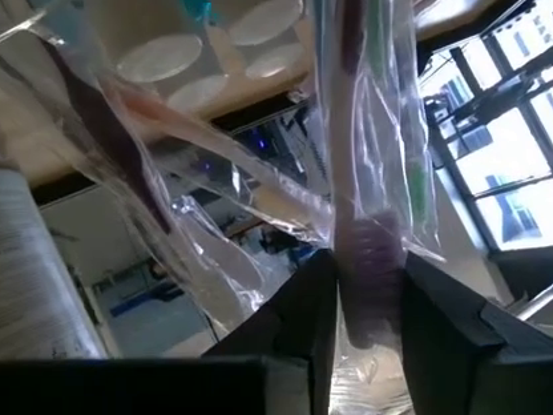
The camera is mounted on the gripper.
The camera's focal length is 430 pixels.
From the viewpoint of this photo, the wrapped pink toothbrush located at [366, 237] is 3.6 in away.
The up/down move of the end effector in its own frame that lines it up with the wrapped pink toothbrush located at [366, 237] is 0.5 in up.
